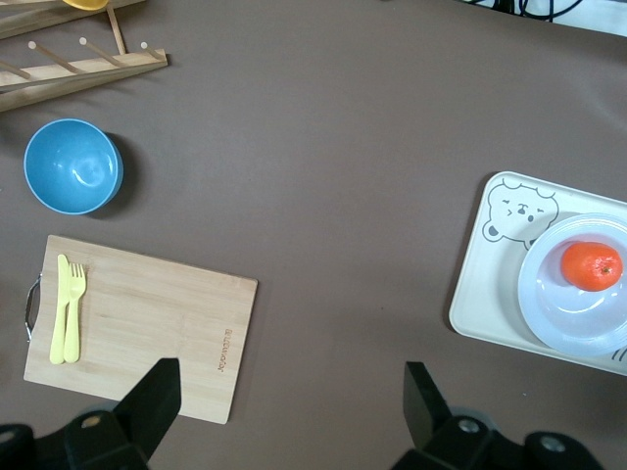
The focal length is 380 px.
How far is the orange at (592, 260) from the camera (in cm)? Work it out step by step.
Real span ≈ 7.2 cm
Opposite edges: (592, 242), (592, 291)
Span in pixels = 291 - 242 = 49 px
Depth = focal length × real span / span in pixels = 380 × 7.2 / 49 = 55.8 cm
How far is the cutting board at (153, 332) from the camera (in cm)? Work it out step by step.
Real span ≈ 32.8 cm
Opposite edges: (38, 307), (242, 352)
Span in pixels = √((242 - 38)² + (352 - 307)²) = 209 px
Depth = focal length × real span / span in pixels = 380 × 32.8 / 209 = 59.6 cm
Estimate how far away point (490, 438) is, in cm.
10.1
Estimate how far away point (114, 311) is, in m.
0.591
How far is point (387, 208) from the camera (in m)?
0.595
